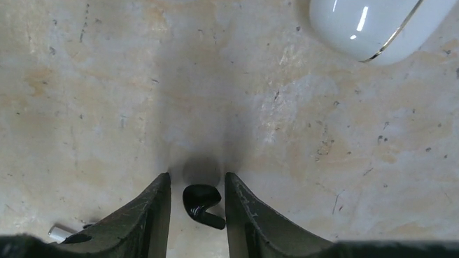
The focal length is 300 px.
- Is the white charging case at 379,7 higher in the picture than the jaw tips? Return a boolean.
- True.
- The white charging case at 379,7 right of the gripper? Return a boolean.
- True
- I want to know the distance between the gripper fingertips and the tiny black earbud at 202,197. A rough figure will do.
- 1 cm.
